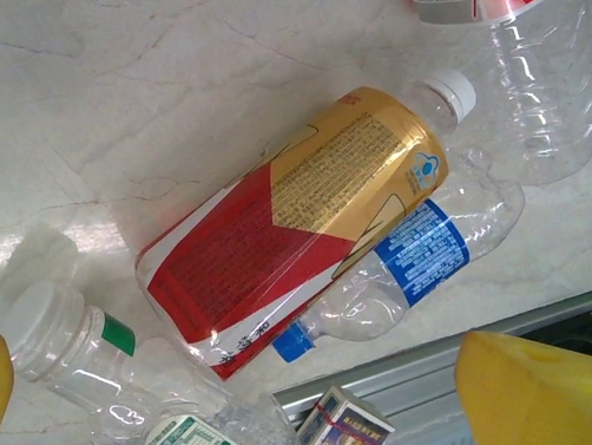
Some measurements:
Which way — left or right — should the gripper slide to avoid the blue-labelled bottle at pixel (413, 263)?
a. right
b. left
b

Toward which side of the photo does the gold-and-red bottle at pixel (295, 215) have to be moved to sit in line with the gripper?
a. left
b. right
a

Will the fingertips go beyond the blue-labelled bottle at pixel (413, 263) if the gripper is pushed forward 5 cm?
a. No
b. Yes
a

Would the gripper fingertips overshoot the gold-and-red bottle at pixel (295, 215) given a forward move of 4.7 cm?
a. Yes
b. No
b

